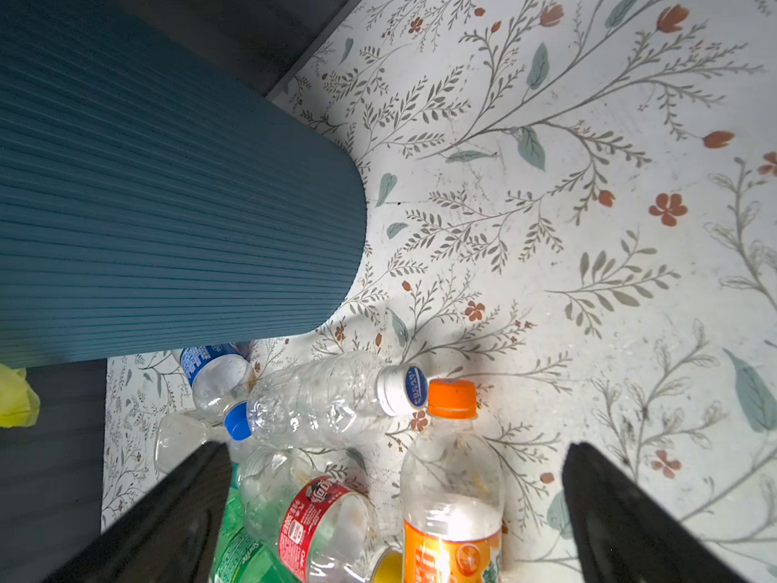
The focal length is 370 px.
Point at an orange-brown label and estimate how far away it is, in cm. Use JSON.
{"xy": [443, 566], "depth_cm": 19.5}
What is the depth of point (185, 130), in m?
0.211
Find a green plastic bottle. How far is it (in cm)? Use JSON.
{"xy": [248, 568], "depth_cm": 29.8}
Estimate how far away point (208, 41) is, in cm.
44.2
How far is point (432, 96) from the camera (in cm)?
31.7
